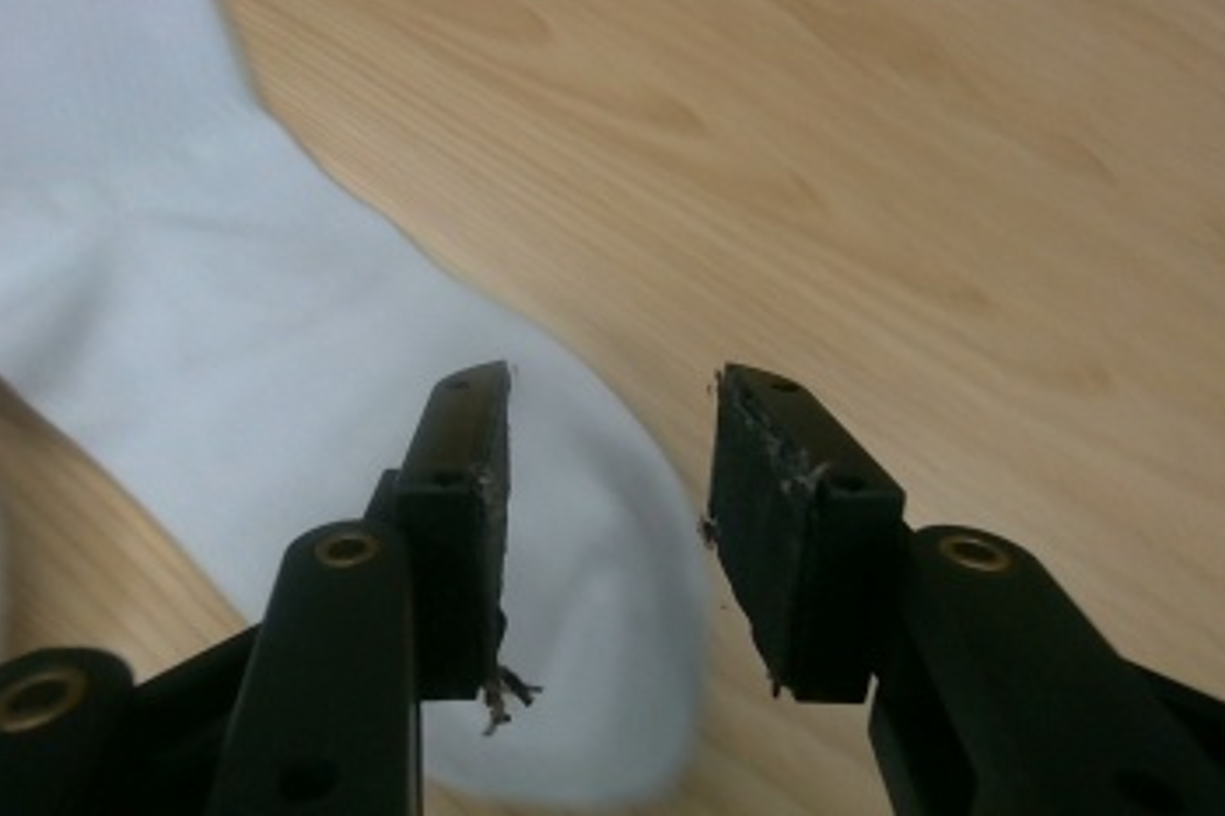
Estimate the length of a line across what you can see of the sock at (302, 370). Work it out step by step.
Real size ≈ 8.2 cm
Edge pixels: (159, 513), (422, 252)
Size in the image = √((422 - 159)² + (513 - 252)²) = 371 px
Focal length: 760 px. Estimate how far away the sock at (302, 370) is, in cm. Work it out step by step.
Depth = focal length × real size / size in the image = 760 × 8.2 / 371 = 16.8 cm
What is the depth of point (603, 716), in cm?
15.0
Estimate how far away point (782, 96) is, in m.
0.207
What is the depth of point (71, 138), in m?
0.188
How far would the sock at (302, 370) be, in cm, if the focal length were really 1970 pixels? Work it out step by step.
Depth = focal length × real size / size in the image = 1970 × 8.2 / 371 = 43.5 cm
